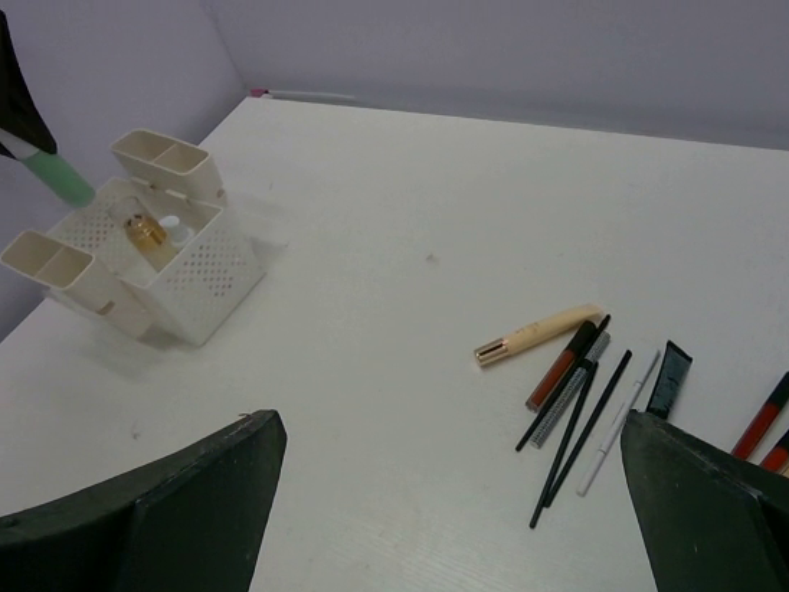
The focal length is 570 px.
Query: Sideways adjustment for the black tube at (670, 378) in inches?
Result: Right 7.2 inches
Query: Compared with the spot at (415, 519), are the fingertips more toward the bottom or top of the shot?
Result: Top
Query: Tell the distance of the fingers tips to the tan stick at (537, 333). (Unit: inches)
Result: 15.2 inches
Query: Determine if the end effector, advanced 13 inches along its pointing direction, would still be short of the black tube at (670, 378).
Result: Nope
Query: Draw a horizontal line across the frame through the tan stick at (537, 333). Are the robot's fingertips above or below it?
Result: Below
